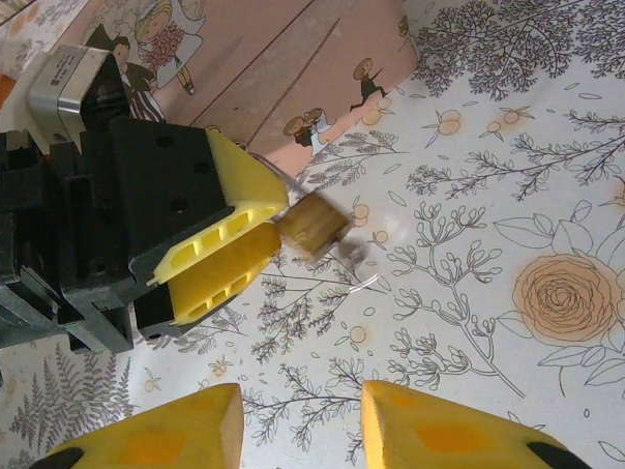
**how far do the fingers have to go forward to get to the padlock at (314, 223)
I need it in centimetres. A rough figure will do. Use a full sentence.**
The forward offset of the padlock at (314, 223) from the gripper's fingertips along the tool axis is 10 cm.

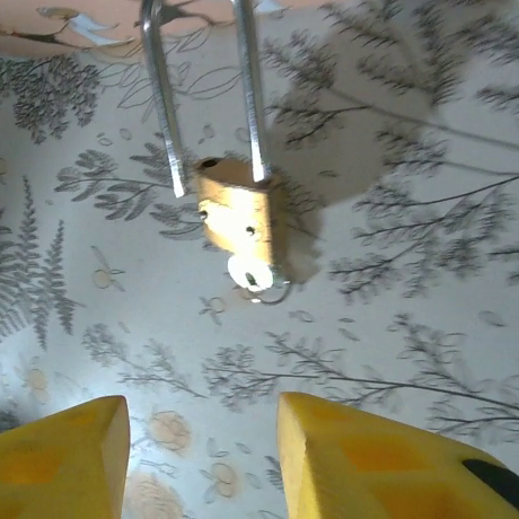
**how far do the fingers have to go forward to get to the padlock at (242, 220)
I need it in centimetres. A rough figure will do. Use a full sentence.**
The forward offset of the padlock at (242, 220) from the gripper's fingertips along the tool axis is 5 cm.

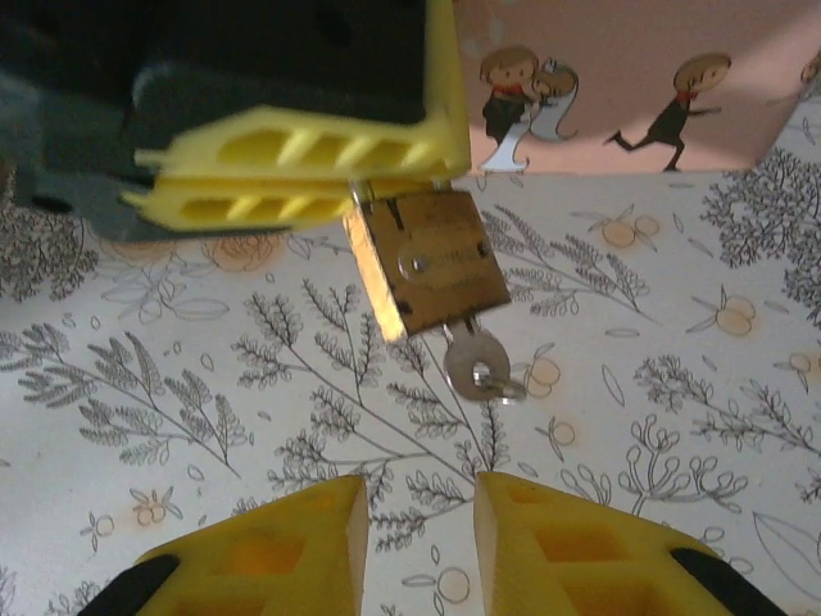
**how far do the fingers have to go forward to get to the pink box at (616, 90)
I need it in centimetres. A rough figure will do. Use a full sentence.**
The forward offset of the pink box at (616, 90) from the gripper's fingertips along the tool axis is 7 cm.

